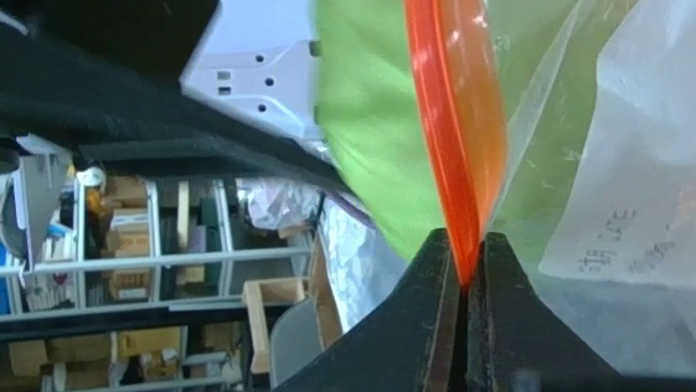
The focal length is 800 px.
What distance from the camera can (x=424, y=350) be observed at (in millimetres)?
89

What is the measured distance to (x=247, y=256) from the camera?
4.670m

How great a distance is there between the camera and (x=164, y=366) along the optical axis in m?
4.932

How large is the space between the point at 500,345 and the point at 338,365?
0.059 ft

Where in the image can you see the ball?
[362,77]

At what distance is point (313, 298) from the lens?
5.626 ft

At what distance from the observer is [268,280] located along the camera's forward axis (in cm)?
449.0

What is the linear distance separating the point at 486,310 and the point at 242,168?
130 millimetres

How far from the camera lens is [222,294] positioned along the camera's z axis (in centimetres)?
473.1

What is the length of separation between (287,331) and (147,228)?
329.3 cm

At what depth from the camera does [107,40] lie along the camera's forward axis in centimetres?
19.7

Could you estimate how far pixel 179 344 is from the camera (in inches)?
191.63

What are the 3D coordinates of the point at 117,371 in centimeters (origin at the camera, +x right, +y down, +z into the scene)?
(-131.8, 101.9, 499.3)

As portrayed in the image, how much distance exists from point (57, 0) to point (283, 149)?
60mm

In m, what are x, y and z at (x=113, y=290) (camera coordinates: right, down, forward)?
(-1.320, 0.538, 4.893)
